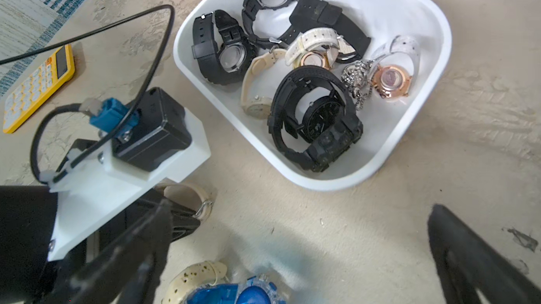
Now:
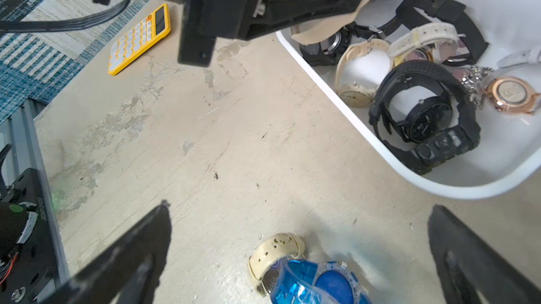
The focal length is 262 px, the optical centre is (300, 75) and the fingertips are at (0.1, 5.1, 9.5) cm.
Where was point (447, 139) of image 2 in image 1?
[329, 135]
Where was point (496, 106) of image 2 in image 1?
[380, 94]
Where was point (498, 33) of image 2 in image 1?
[377, 28]
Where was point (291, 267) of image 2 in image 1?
[205, 296]
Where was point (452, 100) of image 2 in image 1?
[342, 96]
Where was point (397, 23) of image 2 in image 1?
[294, 31]
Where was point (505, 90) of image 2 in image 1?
[387, 78]
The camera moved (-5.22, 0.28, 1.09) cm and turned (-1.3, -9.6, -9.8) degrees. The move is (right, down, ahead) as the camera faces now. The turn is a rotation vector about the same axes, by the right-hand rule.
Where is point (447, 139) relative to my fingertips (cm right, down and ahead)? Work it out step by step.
Match in image 1: (329, 135)
Lens distortion: small
Without the rotation = (329, 135) rotated by (1.3, 9.6, 9.8) degrees = (364, 138)
Disparity in x = 364 - 447 = -83 px
Pixels from centre = 364 - 300 = 64 px
Depth = (focal length × move right - pixels from centre × move ahead) / disparity = (262 × (-5.22) - 64 × 1.09) / (-83) = (-1367.64 - 69.76) / (-83) = -1437.4 / (-83) = 17.3 cm
Right of the camera ≈ 9.8 cm
Down from the camera ≈ 3.9 cm
Offset = (right, down, depth) - fingertips = (9.8, 3.9, 17.3) - (0.1, 5.1, 9.5) = (9.7, -1.2, 7.8) cm
Would the fingertips close on that exact spot? no
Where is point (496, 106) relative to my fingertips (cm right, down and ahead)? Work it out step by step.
Match in image 1: (380, 94)
Lens distortion: small
Without the rotation = (380, 94) rotated by (1.3, 9.6, 9.8) degrees = (426, 107)
Disparity in x = 426 - 496 = -70 px
Pixels from centre = 426 - 300 = 126 px
Depth = (focal length × move right - pixels from centre × move ahead) / disparity = (262 × (-5.22) - 126 × 1.09) / (-70) = (-1367.64 - 137.34) / (-70) = -1504.98 / (-70) = 21.5 cm
Right of the camera ≈ 16.1 cm
Down from the camera ≈ 2.4 cm
Offset = (right, down, depth) - fingertips = (16.1, 2.4, 21.5) - (0.1, 5.1, 9.5) = (16.0, -2.7, 12.0) cm
Would the fingertips close on that exact spot? no
